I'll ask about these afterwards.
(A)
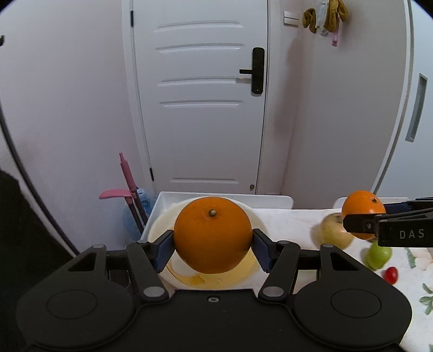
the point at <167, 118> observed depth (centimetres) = 119.2
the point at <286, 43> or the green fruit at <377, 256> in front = green fruit at <377, 256>
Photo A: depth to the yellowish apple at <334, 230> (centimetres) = 29.5
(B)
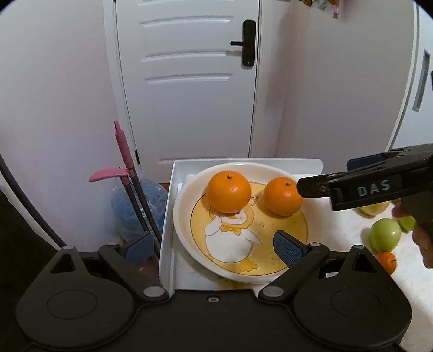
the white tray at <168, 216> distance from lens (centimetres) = 23.7
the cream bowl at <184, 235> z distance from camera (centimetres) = 22.0
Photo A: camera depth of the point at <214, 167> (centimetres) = 139.2
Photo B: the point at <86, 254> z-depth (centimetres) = 8.3
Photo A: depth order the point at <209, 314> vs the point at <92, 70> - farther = point at <92, 70>
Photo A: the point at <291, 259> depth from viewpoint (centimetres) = 8.2
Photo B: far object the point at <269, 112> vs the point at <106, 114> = point at <269, 112>
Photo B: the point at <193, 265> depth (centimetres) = 22.1
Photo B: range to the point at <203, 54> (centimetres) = 91.7
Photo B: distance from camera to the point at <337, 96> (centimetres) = 60.8
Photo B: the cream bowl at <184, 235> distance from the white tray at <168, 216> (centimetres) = 3.4
